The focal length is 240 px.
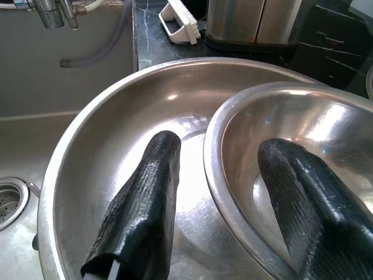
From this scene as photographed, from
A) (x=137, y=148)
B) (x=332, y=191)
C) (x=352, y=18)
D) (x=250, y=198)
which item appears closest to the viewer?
(x=332, y=191)

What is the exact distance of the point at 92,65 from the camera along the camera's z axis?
17.13 inches

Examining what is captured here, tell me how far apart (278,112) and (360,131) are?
4.6cm

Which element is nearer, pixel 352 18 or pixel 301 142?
pixel 301 142

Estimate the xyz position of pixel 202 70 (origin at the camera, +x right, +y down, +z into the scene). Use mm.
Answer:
(13, -51, 180)

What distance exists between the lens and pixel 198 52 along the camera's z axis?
0.836 ft

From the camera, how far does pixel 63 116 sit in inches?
19.80

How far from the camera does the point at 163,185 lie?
2.61 inches

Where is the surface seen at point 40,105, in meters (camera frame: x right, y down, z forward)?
(-0.298, -0.061, 0.480)

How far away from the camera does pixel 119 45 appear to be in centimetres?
41.7

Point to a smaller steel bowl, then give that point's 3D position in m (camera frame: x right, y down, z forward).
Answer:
[326,128], at (0.086, -0.004, 0.142)

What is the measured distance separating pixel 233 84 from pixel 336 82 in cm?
12.0

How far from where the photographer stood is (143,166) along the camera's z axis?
7.1 cm

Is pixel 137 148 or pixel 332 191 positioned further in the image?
pixel 137 148

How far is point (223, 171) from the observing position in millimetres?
99

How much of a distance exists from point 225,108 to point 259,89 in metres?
0.030

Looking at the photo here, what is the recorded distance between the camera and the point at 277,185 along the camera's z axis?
0.269ft

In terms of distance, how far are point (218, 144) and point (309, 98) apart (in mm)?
71
